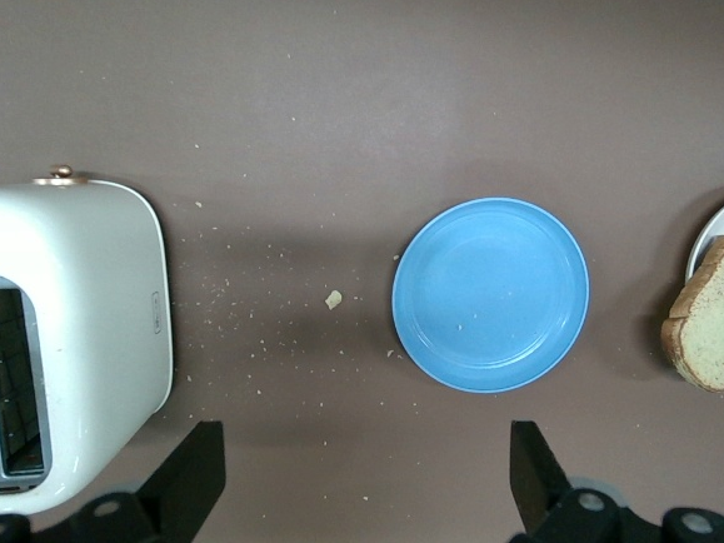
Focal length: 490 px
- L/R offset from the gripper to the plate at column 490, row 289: right by 10 cm
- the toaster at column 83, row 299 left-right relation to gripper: left
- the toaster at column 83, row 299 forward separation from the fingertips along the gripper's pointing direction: 16 cm
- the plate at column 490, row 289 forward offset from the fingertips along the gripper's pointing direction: 33 cm
